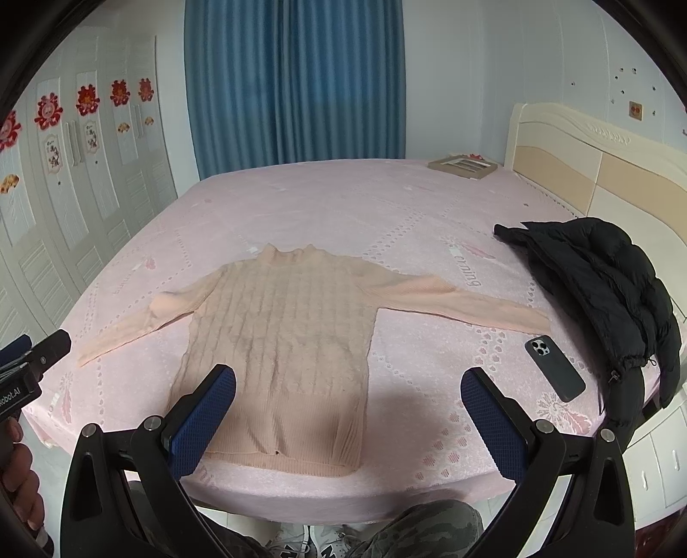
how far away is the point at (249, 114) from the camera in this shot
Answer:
About 1.78 meters from the camera.
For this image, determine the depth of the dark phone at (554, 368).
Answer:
Its depth is about 0.36 meters.
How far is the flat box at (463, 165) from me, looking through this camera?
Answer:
1.47 meters from the camera.
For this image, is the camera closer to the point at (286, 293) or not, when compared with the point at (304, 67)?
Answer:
Yes
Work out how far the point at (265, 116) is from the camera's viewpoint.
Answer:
Somewhere near 1.80 meters.
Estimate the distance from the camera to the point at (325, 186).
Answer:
1.14 meters from the camera.
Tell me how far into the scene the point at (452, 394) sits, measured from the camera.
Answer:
It's about 0.36 meters away.
